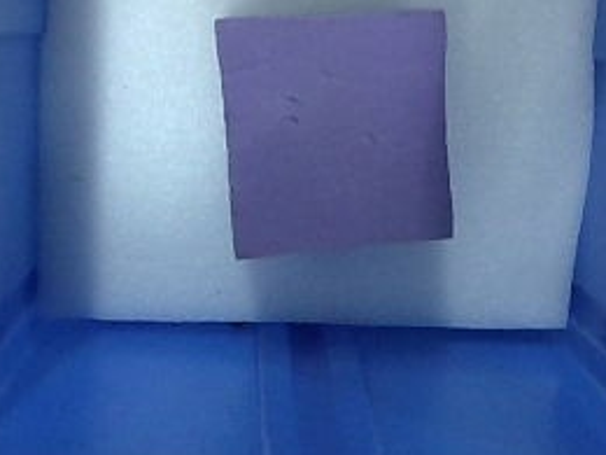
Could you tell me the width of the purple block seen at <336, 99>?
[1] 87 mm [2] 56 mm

[2] 56 mm

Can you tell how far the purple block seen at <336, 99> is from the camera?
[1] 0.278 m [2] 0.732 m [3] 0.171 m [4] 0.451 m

[1] 0.278 m

